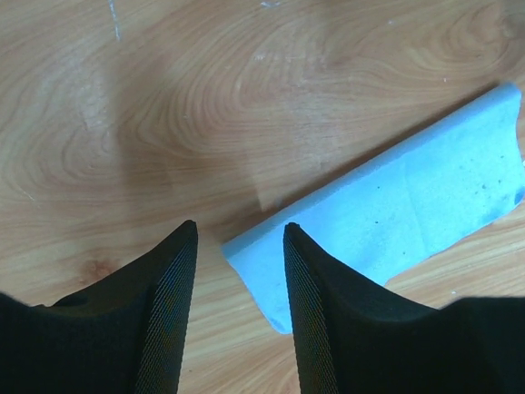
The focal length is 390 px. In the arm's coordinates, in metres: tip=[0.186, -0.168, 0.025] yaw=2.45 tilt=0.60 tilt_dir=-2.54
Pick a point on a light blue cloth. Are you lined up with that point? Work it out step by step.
Light blue cloth: pixel (442, 184)
Where the gripper would land if lowered straight down: (230, 210)
Offset right in the picture ≈ 0.100 m
Offset up in the picture ≈ 0.008 m
Picture right, in the arm's axes = (cos(yaw), sin(yaw)) = (cos(2.45), sin(2.45)) = (-0.770, 0.638)
Picture up, in the arm's axes = (-sin(yaw), cos(yaw)) = (-0.638, -0.770)
Move = offset right * picture right + offset up * picture up = 0.100 * (-0.770, 0.638) + 0.008 * (-0.638, -0.770) = (-0.082, 0.058) m
New position = tip + move = (0.186, -0.168) + (-0.082, 0.058) = (0.104, -0.110) m
Length of the move = sqrt((-0.082)^2 + 0.058^2) = 0.100 m
Lined up (within 0.02 m)? 0.100 >= 0.02, so no
